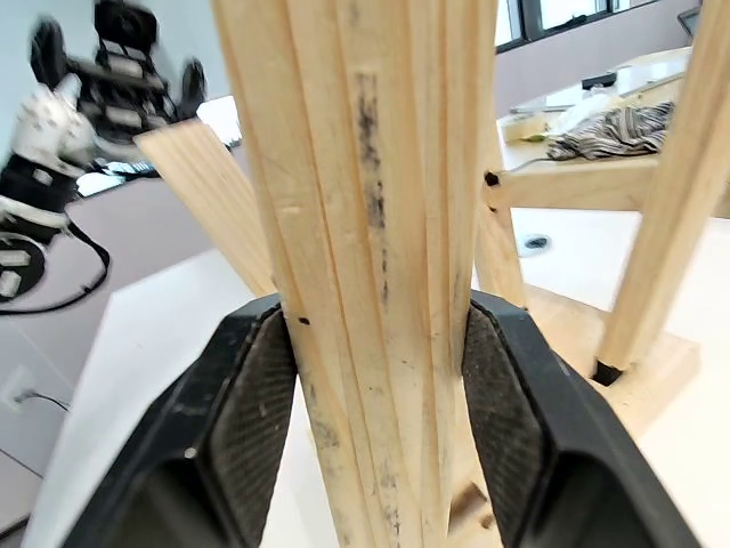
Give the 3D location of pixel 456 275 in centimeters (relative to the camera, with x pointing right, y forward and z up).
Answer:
(1.8, 7.5, 0.2)

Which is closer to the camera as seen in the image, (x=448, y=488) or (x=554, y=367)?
(x=554, y=367)

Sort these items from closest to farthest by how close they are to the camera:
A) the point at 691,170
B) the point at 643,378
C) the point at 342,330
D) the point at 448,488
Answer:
the point at 342,330, the point at 448,488, the point at 691,170, the point at 643,378

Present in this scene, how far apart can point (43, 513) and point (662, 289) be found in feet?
1.633

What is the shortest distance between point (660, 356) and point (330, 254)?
0.869 ft

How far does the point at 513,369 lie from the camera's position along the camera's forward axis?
61mm

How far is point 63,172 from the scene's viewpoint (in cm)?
30.0

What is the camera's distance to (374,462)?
0.095 meters

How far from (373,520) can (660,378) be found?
0.219 m

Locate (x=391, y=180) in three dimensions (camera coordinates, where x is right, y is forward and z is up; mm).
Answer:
(3, 63, 19)

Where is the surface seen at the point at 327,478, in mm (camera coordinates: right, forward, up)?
(-13, 101, -57)

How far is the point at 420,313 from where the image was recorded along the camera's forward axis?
0.075 metres

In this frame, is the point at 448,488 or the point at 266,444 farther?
the point at 448,488

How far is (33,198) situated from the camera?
0.298 meters

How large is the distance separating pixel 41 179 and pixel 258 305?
1.141 feet

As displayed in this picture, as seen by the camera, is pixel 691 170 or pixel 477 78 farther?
pixel 691 170

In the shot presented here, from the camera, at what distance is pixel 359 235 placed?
67mm

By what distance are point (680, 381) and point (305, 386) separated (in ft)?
0.869

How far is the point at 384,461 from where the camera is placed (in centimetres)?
9.5

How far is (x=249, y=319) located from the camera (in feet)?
0.243

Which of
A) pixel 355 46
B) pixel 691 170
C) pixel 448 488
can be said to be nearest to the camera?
pixel 355 46

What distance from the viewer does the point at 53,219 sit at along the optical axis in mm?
311
